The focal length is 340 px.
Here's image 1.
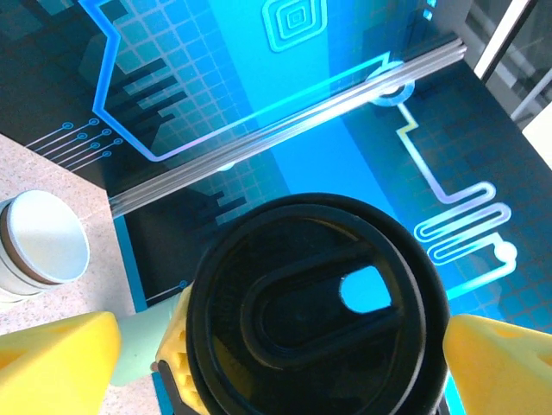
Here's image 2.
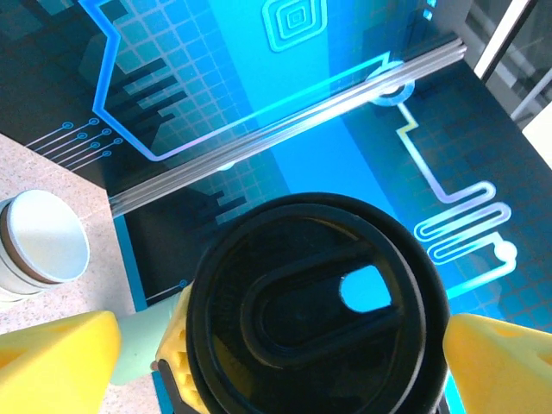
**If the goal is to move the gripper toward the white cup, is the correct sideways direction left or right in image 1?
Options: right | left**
left

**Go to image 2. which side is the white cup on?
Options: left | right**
left

